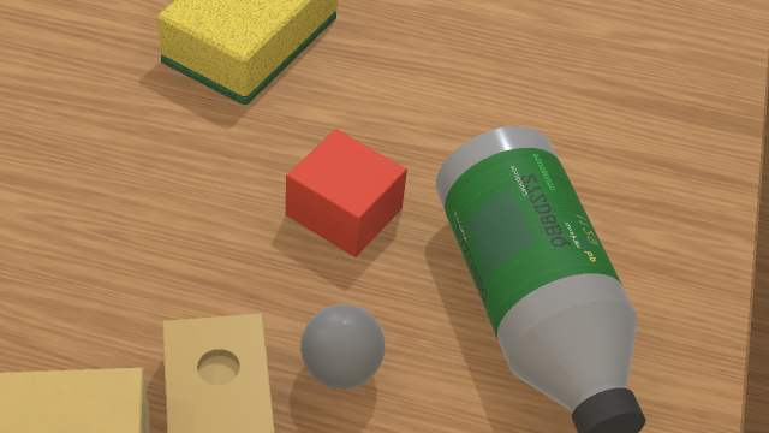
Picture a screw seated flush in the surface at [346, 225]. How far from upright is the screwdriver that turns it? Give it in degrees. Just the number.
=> 90
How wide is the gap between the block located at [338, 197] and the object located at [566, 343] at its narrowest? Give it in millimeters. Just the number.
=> 16
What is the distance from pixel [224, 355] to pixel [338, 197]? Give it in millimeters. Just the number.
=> 104
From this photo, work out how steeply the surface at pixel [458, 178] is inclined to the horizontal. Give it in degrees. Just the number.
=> 58
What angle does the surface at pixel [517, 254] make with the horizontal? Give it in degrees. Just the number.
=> 36
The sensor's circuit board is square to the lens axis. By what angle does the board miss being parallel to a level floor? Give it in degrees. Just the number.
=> 40
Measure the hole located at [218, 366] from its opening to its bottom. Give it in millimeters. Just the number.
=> 6
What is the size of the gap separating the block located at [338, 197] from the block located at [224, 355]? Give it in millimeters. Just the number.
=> 72
